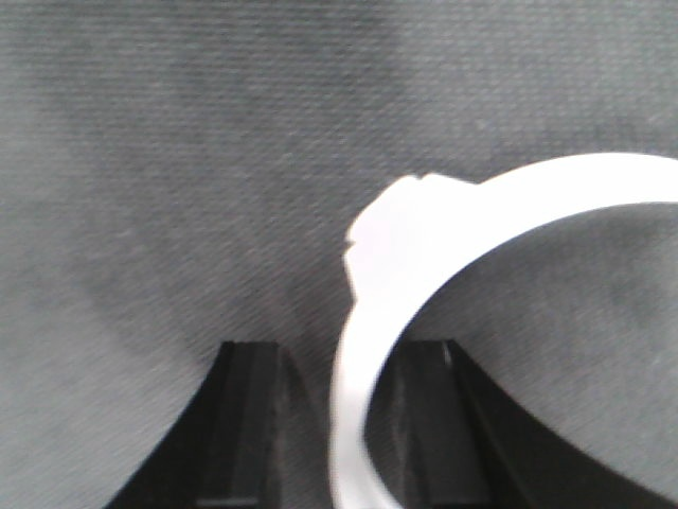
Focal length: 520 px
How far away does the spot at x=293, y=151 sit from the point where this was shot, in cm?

10.3 centimetres.

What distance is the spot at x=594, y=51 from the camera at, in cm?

9.5 centimetres.

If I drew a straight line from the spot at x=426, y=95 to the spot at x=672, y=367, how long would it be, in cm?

7.9 centimetres.

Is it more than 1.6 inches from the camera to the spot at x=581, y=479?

Yes.

